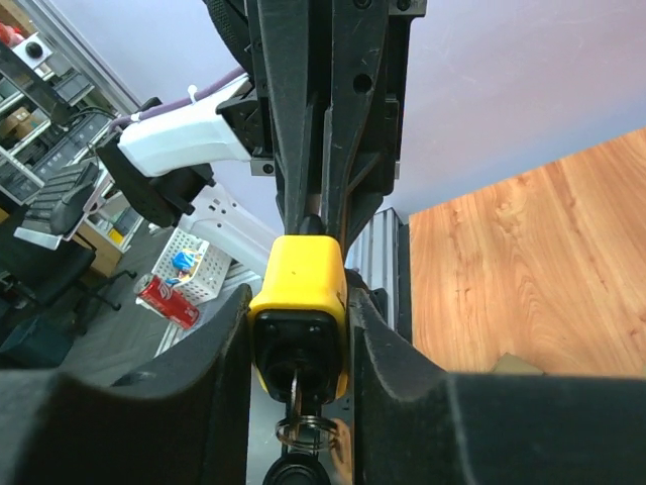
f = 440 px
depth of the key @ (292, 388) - 0.12 m.
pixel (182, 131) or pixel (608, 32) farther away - Pixel (608, 32).
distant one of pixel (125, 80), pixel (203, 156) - Pixel (125, 80).
